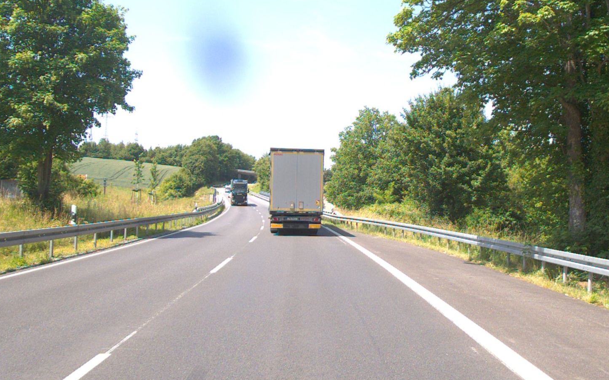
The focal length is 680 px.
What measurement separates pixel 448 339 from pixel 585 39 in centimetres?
1063

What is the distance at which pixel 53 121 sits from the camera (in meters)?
28.9

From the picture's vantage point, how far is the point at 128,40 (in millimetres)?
30270

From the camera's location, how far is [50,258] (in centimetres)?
1715

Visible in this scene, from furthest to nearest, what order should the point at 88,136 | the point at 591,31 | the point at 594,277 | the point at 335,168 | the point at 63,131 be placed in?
the point at 335,168
the point at 88,136
the point at 63,131
the point at 591,31
the point at 594,277

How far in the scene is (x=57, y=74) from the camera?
27025 mm

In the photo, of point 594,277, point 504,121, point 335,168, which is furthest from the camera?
point 335,168

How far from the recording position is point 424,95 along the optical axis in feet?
132

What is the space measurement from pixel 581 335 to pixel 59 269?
1055 centimetres

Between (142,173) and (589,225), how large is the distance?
3764cm

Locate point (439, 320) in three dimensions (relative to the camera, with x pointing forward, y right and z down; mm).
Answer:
(8424, 1695, 1569)

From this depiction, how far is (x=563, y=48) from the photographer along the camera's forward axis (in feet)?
53.4

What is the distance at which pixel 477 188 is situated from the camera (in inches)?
1395

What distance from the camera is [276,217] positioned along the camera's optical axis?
3145 centimetres

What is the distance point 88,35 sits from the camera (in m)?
28.5

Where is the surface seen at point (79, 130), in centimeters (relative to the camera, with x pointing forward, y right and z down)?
(3158, -1024, -257)

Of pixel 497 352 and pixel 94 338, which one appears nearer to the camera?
pixel 497 352

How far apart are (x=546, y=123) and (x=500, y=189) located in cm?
2161

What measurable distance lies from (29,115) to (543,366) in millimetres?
25968

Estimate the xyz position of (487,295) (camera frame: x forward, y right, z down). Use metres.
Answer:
(11.21, 3.08, 1.70)

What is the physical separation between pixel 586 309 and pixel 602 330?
6.94 ft

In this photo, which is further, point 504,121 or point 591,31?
point 504,121

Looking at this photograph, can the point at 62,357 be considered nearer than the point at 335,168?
Yes
